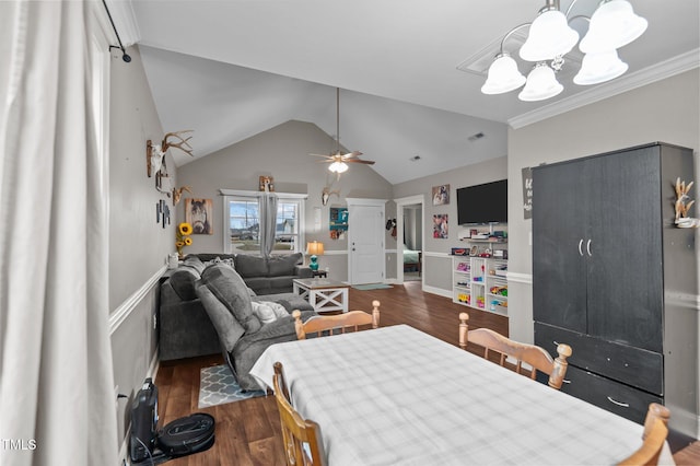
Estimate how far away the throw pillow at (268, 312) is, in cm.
281.2
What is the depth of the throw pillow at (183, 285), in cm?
314.6
